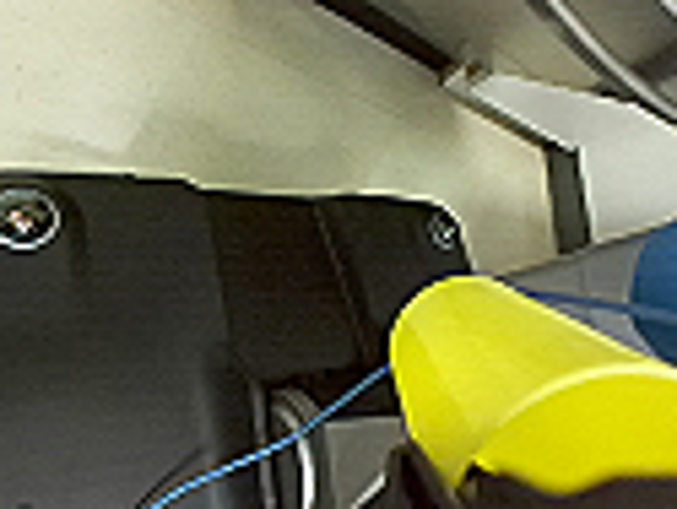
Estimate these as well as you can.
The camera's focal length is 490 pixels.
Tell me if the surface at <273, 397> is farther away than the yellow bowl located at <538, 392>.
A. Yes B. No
A

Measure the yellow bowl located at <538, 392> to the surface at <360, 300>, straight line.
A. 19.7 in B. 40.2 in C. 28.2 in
A

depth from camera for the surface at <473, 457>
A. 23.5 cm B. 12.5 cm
B

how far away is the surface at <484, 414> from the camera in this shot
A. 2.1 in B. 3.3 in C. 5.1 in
C

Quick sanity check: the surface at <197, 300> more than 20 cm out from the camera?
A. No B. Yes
B

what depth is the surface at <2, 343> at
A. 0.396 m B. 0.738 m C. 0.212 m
A

